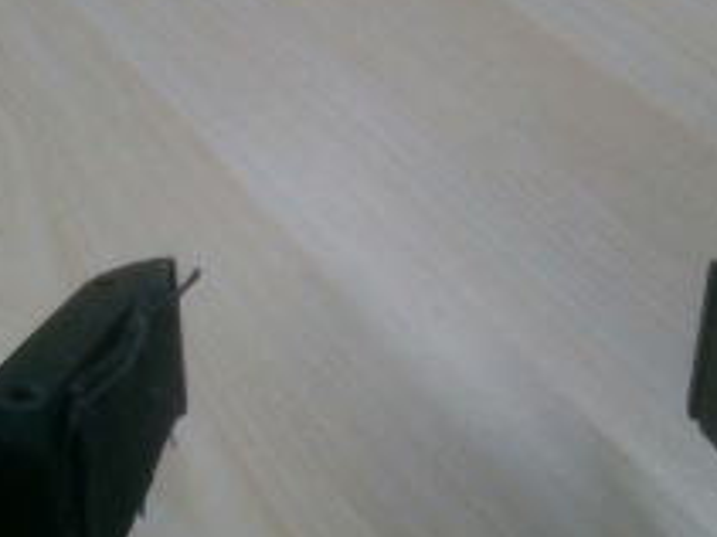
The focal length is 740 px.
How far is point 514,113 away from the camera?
6.54 inches

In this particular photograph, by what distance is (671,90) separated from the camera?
0.538ft

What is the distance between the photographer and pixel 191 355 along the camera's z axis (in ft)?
0.483

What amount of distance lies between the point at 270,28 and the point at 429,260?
0.078m

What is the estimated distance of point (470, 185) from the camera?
0.159m

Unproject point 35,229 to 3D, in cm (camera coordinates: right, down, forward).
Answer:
(-7.2, -0.9, 16.6)

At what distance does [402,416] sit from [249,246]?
4.9 centimetres

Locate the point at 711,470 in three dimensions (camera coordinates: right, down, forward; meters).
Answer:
(0.061, 0.035, 0.126)

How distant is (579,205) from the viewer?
153 mm

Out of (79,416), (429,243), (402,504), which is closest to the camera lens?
(79,416)

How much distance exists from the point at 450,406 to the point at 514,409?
1.2 cm

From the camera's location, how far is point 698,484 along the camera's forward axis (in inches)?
4.94

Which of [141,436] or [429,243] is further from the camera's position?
[429,243]

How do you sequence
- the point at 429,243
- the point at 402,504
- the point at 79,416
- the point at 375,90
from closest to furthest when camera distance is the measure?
the point at 79,416, the point at 402,504, the point at 429,243, the point at 375,90

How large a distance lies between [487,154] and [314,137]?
39mm

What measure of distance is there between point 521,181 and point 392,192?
1.09 inches

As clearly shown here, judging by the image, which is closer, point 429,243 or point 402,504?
point 402,504

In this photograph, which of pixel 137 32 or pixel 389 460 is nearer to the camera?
pixel 389 460

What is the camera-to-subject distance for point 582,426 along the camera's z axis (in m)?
0.132

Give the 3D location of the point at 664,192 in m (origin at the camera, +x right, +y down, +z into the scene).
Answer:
(0.064, -0.016, 0.152)

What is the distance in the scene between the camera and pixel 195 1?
194 millimetres

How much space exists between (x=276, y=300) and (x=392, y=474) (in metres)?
0.042

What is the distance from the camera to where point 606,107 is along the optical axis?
0.164 meters
